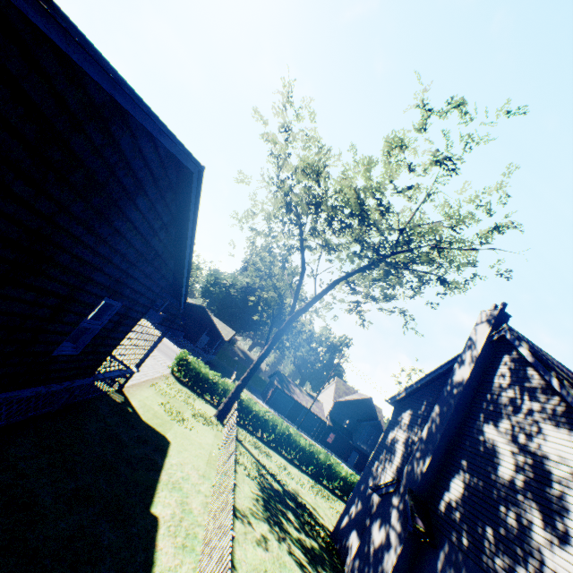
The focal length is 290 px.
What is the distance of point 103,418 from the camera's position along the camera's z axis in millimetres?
9633

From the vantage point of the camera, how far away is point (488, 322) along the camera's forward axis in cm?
1236

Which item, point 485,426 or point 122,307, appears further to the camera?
point 485,426

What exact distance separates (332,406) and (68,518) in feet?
159

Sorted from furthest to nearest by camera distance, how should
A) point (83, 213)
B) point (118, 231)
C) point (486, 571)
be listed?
point (486, 571), point (118, 231), point (83, 213)

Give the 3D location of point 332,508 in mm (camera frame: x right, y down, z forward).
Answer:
(2874, 13869, 17859)

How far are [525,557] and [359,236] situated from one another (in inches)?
647

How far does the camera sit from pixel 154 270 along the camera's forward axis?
317 inches

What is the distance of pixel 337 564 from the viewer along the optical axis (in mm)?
11297

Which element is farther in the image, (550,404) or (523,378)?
(523,378)

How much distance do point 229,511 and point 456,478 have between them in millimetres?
7809

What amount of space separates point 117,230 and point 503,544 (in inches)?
473

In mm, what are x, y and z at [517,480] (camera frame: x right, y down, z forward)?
(6563, 5518, 8156)

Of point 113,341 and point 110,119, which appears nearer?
point 110,119

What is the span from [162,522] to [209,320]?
1520 inches

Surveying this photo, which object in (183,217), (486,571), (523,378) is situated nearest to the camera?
(183,217)

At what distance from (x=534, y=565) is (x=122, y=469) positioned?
1050 cm

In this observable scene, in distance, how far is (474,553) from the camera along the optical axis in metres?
7.92

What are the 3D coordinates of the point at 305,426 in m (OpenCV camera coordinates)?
(3.24, 23.60, 48.25)

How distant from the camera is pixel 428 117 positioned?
14180 millimetres

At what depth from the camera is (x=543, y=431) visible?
27.5 feet

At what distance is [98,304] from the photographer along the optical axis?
6.60 m

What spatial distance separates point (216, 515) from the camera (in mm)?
7703
